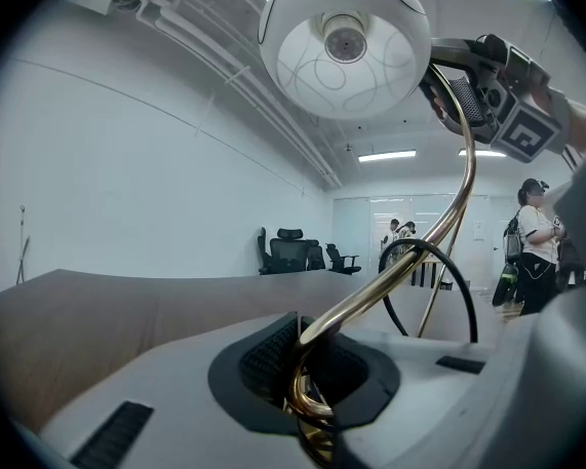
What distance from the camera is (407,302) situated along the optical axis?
0.378 meters

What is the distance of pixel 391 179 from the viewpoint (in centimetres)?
343.7

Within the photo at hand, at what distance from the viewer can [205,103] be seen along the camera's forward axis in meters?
1.406

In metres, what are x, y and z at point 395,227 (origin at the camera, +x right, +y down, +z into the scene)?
(2.493, -0.176, 3.323)

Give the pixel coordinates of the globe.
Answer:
(344, 48)

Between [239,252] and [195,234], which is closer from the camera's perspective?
[195,234]

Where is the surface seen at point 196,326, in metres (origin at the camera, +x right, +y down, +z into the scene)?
(-0.166, 0.156, 0.220)

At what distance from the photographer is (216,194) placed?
1702 millimetres

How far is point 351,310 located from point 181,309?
1.127 feet

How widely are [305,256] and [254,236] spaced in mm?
801

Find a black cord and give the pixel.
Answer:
(431, 280)

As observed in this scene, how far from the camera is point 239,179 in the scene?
1.970m

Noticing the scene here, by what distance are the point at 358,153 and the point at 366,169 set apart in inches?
20.24

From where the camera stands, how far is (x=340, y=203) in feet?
13.693

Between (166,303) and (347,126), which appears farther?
(347,126)

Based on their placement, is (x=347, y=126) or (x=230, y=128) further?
(x=347, y=126)

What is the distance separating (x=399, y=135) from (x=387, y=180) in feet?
4.001

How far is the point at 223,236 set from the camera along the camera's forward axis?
1806 millimetres

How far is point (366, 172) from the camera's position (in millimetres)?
3797
